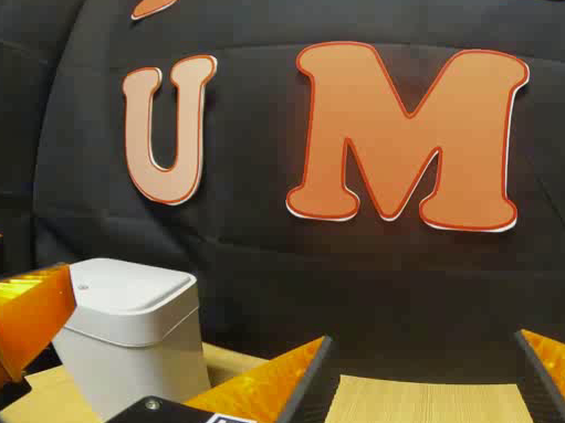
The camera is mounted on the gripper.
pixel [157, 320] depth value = 47.2 cm.
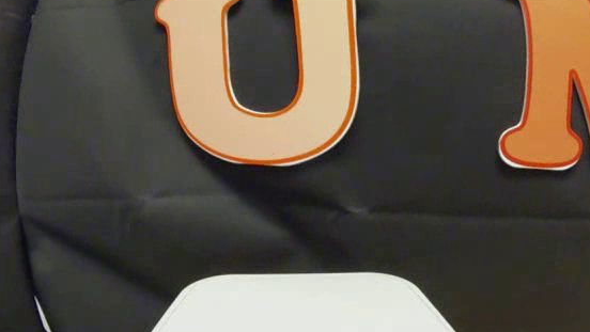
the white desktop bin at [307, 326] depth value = 23.2 cm.
